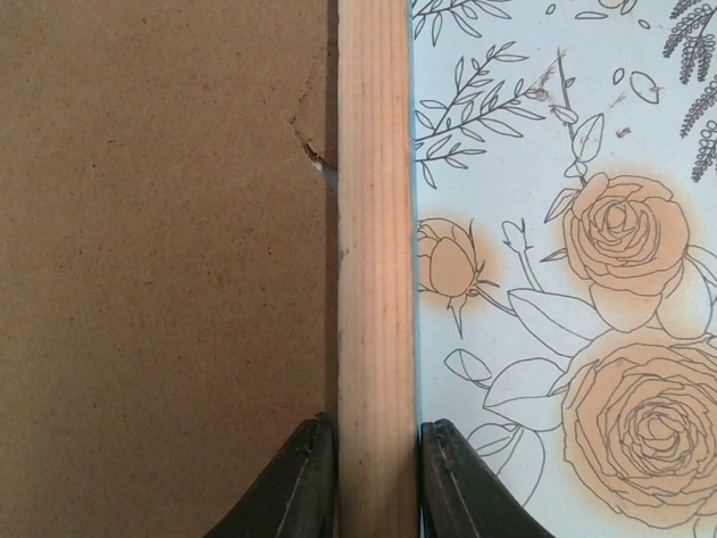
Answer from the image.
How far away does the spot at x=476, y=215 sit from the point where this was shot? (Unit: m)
0.112 meters
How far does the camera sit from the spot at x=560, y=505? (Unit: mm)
101 millimeters
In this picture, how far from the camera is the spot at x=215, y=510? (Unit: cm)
11.2 centimeters
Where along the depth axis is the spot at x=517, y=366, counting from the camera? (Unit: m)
0.106 meters
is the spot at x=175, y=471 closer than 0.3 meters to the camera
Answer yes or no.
Yes
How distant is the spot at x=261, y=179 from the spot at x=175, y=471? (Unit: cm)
7.1 centimeters
